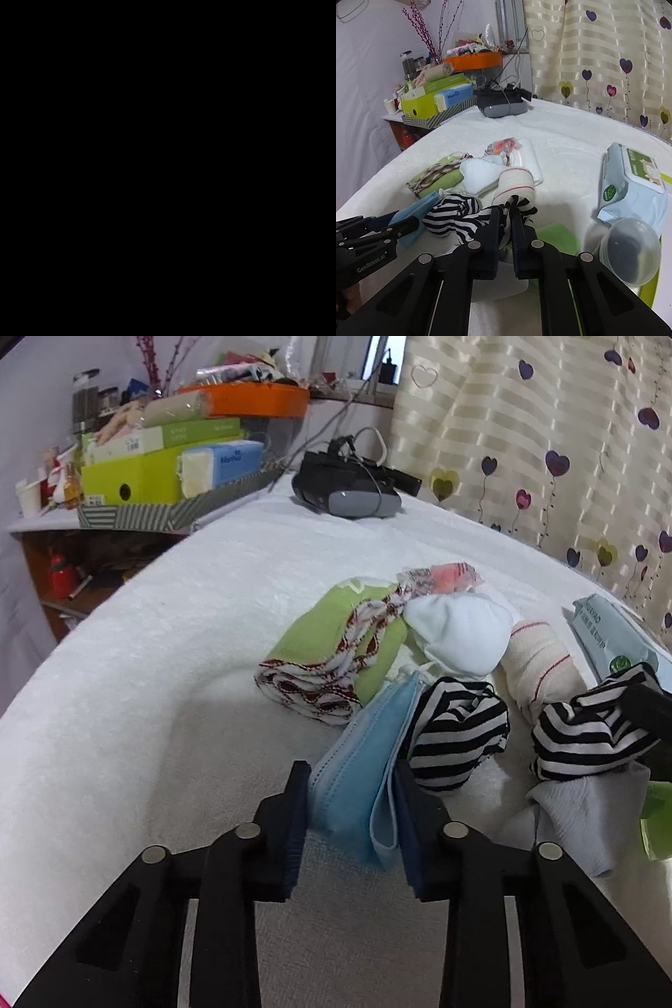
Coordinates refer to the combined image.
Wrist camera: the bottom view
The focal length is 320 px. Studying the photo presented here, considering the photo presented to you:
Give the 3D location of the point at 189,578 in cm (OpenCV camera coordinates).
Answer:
(-11.9, -7.7, 23.4)

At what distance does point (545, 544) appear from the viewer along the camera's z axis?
0.618 metres

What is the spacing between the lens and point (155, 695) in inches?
6.00

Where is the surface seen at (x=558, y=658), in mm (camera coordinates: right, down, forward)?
(135, -10, 160)

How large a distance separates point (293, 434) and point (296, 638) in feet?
2.445

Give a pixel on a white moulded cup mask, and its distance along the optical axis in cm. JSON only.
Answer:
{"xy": [461, 633], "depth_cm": 17.3}

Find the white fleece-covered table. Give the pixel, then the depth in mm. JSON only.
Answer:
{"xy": [132, 667], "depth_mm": 162}

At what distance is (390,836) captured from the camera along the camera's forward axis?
93mm

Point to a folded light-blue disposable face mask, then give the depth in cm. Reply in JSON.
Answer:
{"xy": [365, 775], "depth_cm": 10.5}

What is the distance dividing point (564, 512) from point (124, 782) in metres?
0.861

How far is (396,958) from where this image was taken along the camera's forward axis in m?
0.083

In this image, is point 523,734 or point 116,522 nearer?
point 523,734

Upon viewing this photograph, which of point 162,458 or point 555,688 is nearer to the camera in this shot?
point 555,688

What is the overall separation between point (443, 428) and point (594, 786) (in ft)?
2.216

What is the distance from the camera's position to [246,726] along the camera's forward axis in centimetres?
14.9

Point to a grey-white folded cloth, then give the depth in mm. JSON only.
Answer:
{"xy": [587, 807], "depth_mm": 96}

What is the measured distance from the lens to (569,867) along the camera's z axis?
0.050 metres

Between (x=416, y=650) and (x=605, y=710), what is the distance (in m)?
0.125

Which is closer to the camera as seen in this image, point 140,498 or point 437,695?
point 437,695

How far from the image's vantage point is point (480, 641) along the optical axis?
0.171 m

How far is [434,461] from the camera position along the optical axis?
531mm
